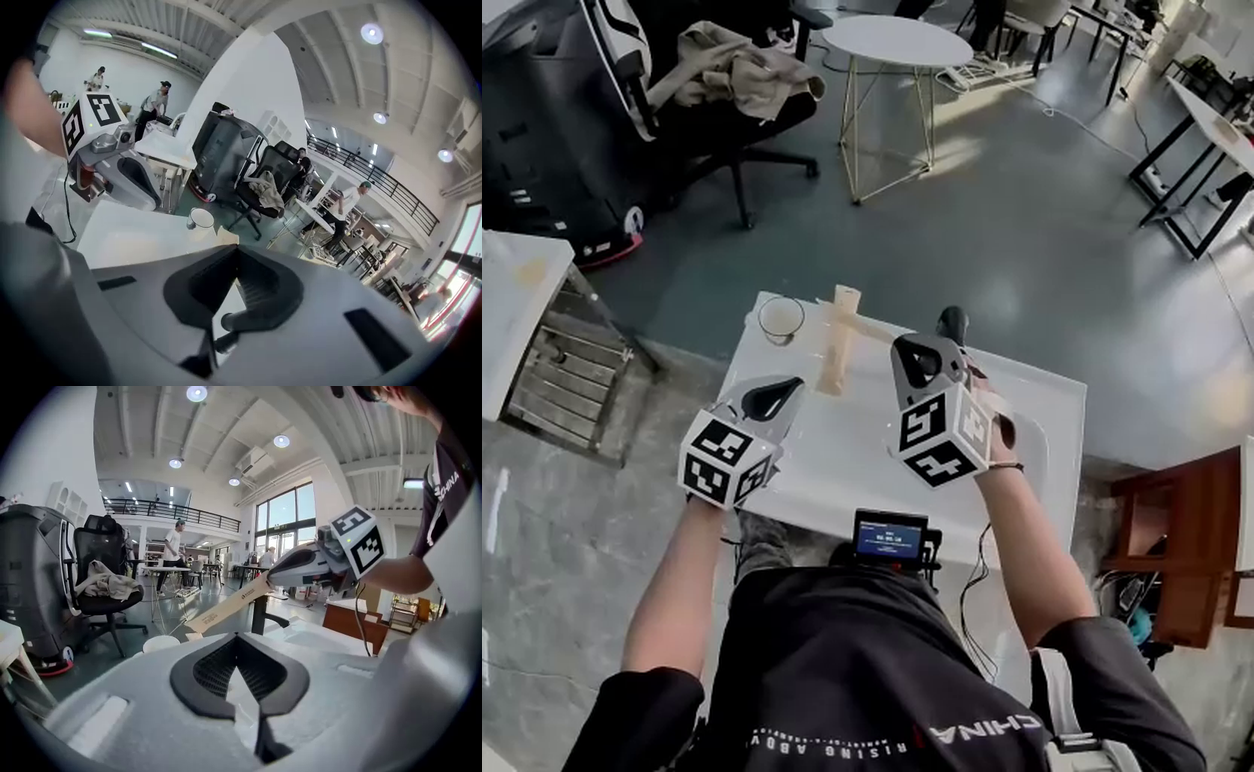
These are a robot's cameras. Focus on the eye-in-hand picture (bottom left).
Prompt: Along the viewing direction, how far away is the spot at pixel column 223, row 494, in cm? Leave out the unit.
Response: 574.4

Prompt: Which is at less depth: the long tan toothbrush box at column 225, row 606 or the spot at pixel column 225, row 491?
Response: long tan toothbrush box at column 225, row 606

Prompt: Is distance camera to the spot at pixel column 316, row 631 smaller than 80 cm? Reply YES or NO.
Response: YES

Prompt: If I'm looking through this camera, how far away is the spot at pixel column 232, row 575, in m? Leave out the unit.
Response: 5.888

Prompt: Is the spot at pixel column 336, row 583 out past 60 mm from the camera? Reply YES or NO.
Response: YES

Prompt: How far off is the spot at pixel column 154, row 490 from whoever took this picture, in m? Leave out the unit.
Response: 4.221

